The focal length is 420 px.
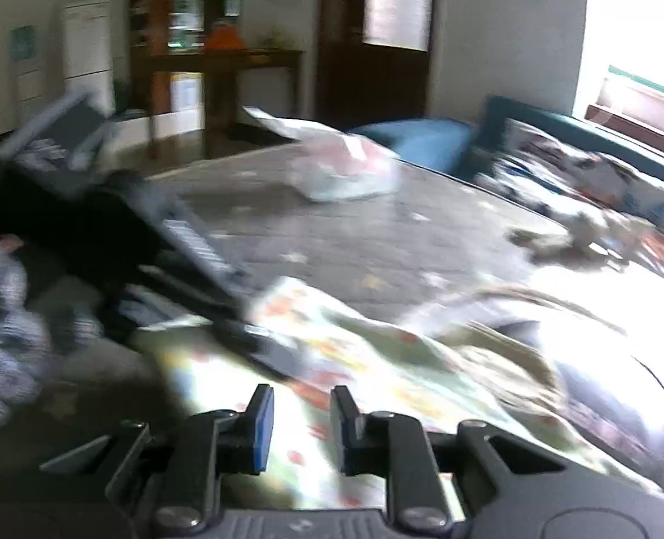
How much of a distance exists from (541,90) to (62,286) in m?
2.000

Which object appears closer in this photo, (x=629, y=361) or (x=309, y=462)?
(x=309, y=462)

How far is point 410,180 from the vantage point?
61.3cm

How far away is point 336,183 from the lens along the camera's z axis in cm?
50.0

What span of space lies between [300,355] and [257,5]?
3085mm

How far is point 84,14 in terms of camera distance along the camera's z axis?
310.9 cm

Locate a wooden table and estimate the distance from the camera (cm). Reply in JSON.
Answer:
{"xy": [222, 67], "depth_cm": 223.6}

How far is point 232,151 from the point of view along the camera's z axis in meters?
2.904

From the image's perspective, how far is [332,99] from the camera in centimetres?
264.4

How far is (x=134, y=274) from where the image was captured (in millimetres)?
181

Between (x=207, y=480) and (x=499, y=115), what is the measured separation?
195.2cm

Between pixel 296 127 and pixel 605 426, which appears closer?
pixel 605 426

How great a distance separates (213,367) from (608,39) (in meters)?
2.603

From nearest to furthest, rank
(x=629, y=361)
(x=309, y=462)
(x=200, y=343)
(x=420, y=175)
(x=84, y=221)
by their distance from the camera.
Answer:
(x=84, y=221) < (x=309, y=462) < (x=200, y=343) < (x=629, y=361) < (x=420, y=175)

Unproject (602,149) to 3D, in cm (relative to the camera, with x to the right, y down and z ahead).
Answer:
(112.7, -50.8, 142.1)

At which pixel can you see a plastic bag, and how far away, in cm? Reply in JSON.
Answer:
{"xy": [345, 174], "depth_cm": 50.2}

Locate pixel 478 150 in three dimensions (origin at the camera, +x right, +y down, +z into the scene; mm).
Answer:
(654, -530, 1729)

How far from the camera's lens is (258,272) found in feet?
1.196

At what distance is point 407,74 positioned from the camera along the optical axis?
7.371 feet
